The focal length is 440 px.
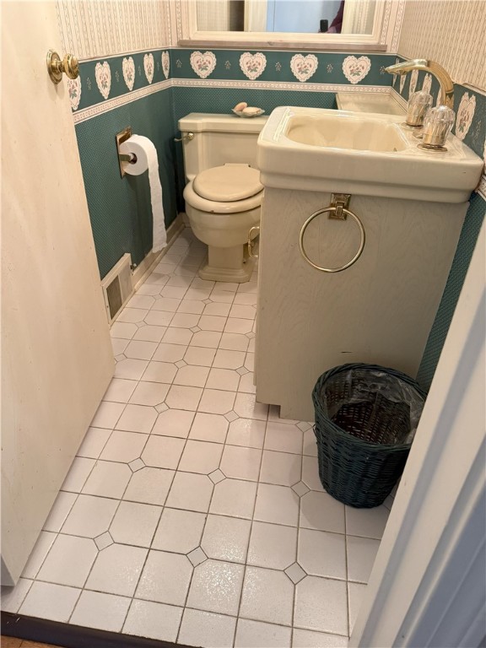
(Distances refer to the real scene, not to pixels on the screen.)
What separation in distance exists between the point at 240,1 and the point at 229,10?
69 millimetres

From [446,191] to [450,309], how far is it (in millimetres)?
275

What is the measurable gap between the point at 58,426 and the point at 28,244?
49 centimetres

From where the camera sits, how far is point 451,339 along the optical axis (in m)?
0.48

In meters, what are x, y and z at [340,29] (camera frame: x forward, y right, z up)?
(2.18, 0.48, 1.44)

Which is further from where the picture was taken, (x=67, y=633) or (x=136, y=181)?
(x=136, y=181)

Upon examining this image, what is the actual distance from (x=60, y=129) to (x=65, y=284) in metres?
0.38

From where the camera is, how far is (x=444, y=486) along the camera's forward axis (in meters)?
0.50

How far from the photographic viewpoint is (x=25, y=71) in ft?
3.00

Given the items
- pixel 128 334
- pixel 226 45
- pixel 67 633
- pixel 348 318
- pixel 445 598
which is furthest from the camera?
pixel 226 45

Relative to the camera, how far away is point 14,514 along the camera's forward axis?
96 cm

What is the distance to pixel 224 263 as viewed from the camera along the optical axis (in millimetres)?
2236

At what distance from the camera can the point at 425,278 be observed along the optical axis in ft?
3.68

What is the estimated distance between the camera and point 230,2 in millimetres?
2236

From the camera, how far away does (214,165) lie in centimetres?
241

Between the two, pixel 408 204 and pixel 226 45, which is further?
pixel 226 45

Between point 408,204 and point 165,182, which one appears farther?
point 165,182

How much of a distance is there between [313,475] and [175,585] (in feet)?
1.55

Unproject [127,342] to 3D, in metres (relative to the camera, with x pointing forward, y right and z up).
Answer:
(1.81, -0.47, -0.07)

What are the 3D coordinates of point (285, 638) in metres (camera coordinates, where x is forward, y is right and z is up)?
(0.94, 0.09, -0.66)

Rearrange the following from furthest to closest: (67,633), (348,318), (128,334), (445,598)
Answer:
(128,334), (348,318), (67,633), (445,598)

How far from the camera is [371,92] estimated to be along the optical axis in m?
2.23

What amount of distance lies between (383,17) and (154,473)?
2204 millimetres
